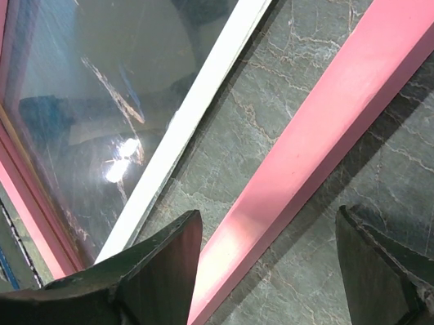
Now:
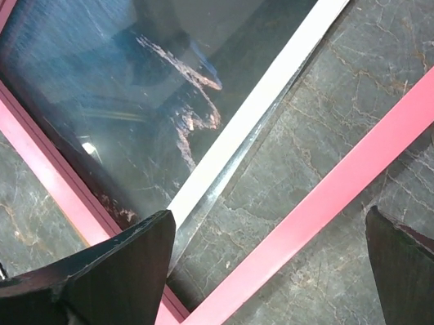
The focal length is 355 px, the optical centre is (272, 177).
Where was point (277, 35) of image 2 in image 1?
out of view
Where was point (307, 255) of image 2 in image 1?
[271, 244]
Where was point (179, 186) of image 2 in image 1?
[138, 175]
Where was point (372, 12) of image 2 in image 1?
out of view
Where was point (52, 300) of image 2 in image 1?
on the gripper
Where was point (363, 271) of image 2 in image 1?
[338, 260]
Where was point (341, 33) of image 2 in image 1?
out of view
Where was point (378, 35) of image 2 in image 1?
out of view
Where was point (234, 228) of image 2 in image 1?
hidden
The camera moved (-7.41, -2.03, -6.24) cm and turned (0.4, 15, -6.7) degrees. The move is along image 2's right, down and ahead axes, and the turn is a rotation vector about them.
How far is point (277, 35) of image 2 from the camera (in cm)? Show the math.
In image 1: out of view, so can't triangulate
Estimated depth ≈ 22.5 cm
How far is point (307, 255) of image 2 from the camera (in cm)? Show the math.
In image 1: (271, 244)
Lens distortion: small
Without the rotation = (271, 244) rotated by (-0.4, -15, 6.7) degrees = (167, 243)
Disparity in x = 167 - 307 = -140 px
Pixels from centre = 167 - 272 = -105 px
Depth = (focal length × move right - pixels from centre × move ahead) / disparity = (355 × (-7.41) - (-105) × (-6.24)) / (-140) = (-2630.55 - 655.2) / (-140) = -3285.75 / (-140) = 23.5 cm
